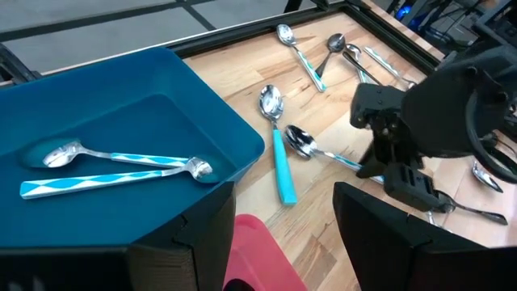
**Which direction, right or left, would you tug the shiny silver spoon at (40, 188) to get it nearer the middle of the image?**
Right

**If someone meant to list the striped turquoise handle at (167, 162) and the shiny silver spoon at (40, 188) from right to left but mistakenly went left to right, which would they name first, the striped turquoise handle at (167, 162) or the shiny silver spoon at (40, 188)?**
The shiny silver spoon

**If the camera turned toward the striped turquoise handle at (167, 162) and badly overshot, from which edge of the view would the striped turquoise handle at (167, 162) leave, left or right?**
Right

